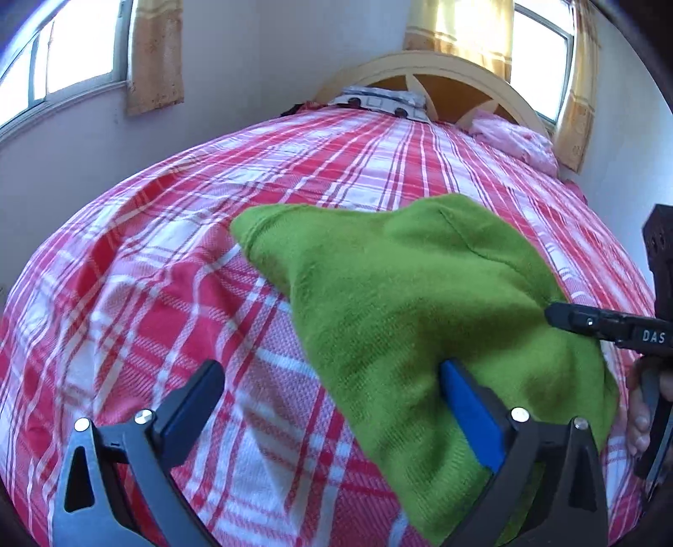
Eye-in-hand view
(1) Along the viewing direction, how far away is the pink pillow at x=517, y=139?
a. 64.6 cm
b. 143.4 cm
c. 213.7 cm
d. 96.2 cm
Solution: d. 96.2 cm
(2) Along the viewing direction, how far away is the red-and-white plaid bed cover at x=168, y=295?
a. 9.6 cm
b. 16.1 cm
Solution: b. 16.1 cm
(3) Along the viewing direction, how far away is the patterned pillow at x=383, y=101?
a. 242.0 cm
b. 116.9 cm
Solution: b. 116.9 cm
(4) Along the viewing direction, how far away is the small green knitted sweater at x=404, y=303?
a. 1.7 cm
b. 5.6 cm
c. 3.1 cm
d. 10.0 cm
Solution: d. 10.0 cm
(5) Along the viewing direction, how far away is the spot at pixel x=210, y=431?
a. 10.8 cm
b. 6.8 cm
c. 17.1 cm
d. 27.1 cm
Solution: a. 10.8 cm
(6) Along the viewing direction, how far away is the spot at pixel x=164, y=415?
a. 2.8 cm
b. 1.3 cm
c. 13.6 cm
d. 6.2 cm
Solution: d. 6.2 cm
